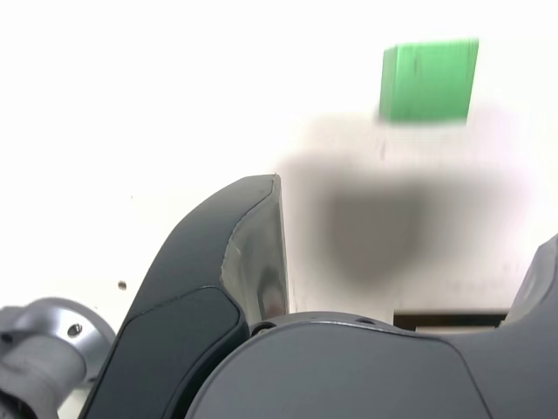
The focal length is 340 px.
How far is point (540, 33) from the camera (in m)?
0.193
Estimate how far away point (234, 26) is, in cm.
21.1
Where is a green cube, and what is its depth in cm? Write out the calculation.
Pixel: (427, 78)
Edges: (428, 43), (428, 121)
Size in the image = 121 - 43 = 78 px
Physical size: about 3.9 cm
Distance = focal length * physical size / size in the image = 340 * 3.9 / 78 = 17.0 cm
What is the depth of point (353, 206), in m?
0.247
